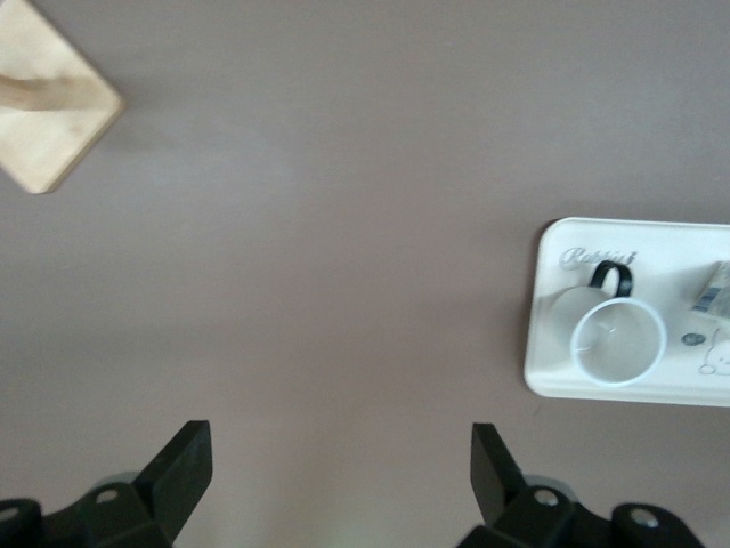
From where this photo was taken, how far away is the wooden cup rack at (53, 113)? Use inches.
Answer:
19.9 inches.
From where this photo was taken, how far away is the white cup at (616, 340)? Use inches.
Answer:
20.9 inches.
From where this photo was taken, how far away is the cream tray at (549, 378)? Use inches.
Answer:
21.5 inches.
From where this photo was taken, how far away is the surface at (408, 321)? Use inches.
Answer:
21.5 inches.
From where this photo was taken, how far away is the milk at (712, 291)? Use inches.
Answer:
20.0 inches.
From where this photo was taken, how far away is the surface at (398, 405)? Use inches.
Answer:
22.4 inches.
